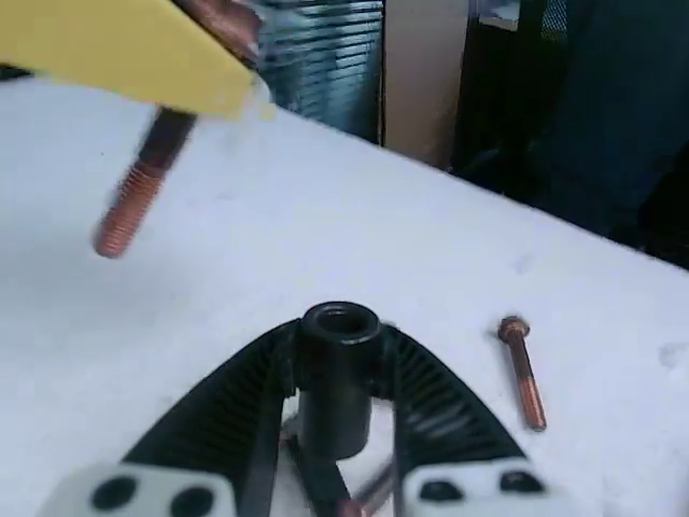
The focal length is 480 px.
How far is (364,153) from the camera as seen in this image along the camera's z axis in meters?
0.553

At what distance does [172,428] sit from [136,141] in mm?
480

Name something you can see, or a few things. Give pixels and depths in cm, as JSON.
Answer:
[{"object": "sleeve", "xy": [339, 388], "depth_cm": 10.2}]

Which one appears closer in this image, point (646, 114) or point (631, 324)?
point (631, 324)

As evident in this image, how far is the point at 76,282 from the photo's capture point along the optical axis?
1.028ft

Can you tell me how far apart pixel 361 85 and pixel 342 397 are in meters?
1.180

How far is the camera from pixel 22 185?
15.81 inches

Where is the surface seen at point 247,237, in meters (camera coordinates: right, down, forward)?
(-0.084, -0.017, 0.379)

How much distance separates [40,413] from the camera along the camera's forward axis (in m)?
0.233

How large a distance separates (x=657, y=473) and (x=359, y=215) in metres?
0.278

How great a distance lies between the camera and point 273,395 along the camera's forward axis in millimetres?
103

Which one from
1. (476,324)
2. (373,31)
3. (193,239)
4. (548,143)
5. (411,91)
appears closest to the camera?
(476,324)

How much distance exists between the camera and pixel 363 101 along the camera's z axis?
4.007 ft

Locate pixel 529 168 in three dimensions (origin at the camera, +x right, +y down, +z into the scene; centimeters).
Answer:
(17.7, -9.2, 49.6)

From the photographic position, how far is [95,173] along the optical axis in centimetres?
43.3

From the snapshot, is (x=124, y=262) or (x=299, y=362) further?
(x=124, y=262)

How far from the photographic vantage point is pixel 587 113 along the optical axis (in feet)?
1.451

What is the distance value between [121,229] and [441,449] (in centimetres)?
10.3
